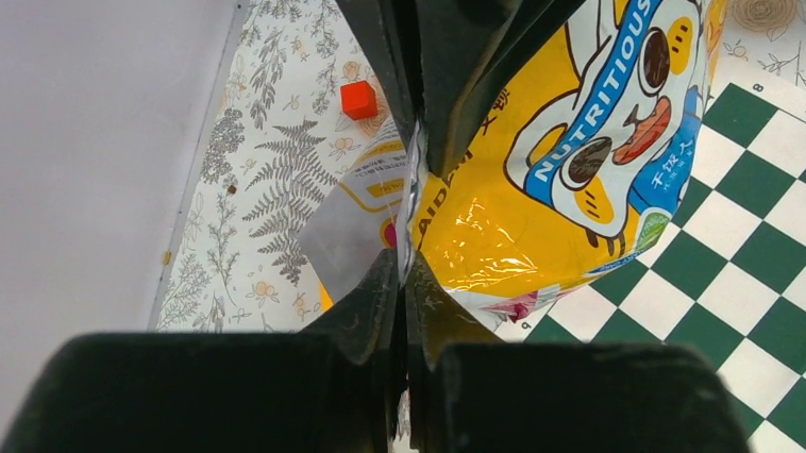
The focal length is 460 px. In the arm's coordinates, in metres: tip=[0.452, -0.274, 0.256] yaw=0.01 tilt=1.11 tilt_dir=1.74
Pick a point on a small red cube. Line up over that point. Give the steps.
Small red cube: at (357, 94)
Where the gripper would land: (495, 285)
Error right in the image: about -0.110 m
Error up in the image: about 0.165 m
Image right, in the arm's axes = (cos(yaw), sin(yaw)) = (cos(0.01), sin(0.01)) = (1.000, 0.010)
Image up, in the arm's axes = (-sin(yaw), cos(yaw)) = (-0.010, 1.000)
Move = error right * image right + error up * image up = -0.110 * (1.000, 0.010) + 0.165 * (-0.010, 1.000) = (-0.112, 0.164) m
Target = tip + move = (0.452, -0.274) + (-0.112, 0.164) = (0.340, -0.110) m
Distance to move = sqrt((-0.112)^2 + 0.164^2) = 0.199 m
Lined up to begin with (within 0.02 m)? 0.199 >= 0.02, so no
